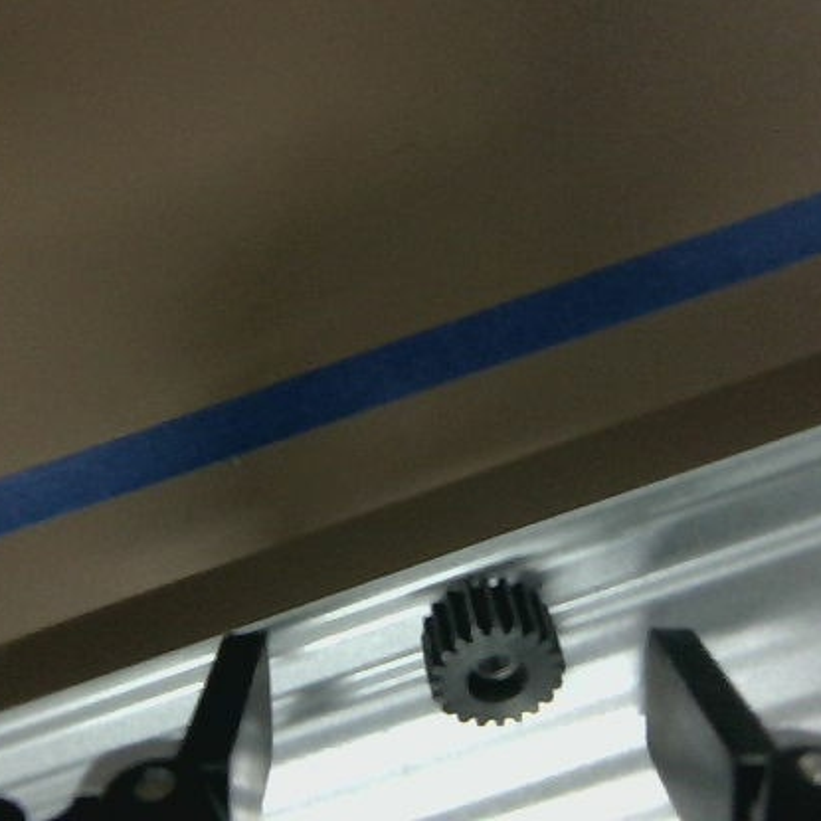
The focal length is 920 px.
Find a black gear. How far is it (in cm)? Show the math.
Pixel: (491, 643)
Endpoints: (473, 580), (507, 716)
Size in pixels = sqrt((507 - 473)**2 + (716 - 580)**2) = 140 px
Real size ~ 2.1 cm
Distance from the camera = focal length * real size / size in pixels = 920 * 2.1 / 140 = 13.8 cm
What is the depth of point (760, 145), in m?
0.158
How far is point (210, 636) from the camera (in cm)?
16.7
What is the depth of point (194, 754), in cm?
11.3
